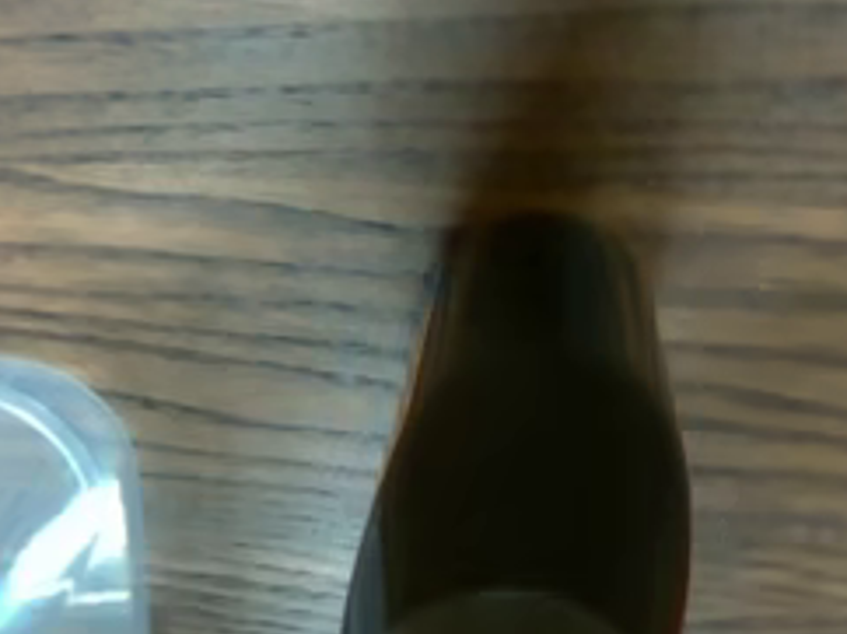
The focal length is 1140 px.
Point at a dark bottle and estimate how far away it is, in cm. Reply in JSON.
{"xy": [519, 576], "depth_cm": 9.9}
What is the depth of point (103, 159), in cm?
17.0
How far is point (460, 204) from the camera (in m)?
0.167
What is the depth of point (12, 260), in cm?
17.9
